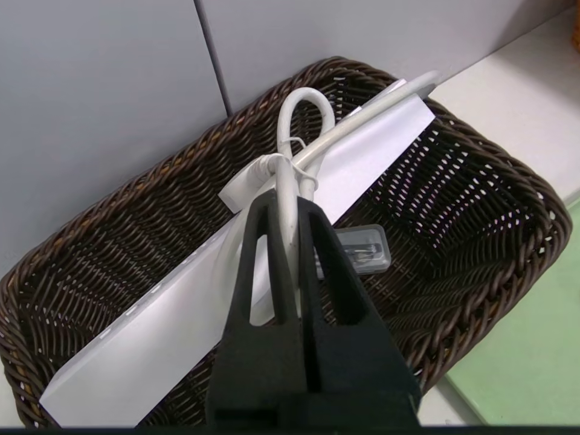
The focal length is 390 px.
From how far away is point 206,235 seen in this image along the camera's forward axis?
30.6 centimetres

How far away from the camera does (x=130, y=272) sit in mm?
276

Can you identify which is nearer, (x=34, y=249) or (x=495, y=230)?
(x=34, y=249)

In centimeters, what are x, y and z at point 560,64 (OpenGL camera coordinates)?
(26.9, 15.2, -41.3)

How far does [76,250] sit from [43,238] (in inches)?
1.52

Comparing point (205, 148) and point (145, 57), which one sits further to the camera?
point (205, 148)

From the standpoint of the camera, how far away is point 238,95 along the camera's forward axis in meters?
0.265

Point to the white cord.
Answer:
[289, 212]

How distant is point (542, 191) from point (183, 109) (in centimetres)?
21.5

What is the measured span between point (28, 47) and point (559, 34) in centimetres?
49.6

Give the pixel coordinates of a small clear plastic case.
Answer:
(364, 249)

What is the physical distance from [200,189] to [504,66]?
1.135 ft

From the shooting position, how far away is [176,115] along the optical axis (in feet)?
0.803

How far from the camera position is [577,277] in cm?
30.0

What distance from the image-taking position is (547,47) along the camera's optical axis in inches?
16.85

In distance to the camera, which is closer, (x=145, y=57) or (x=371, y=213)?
(x=145, y=57)

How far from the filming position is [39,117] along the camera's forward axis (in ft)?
0.633

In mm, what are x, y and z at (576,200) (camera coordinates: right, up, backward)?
(219, 13, -319)

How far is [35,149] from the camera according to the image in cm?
20.4
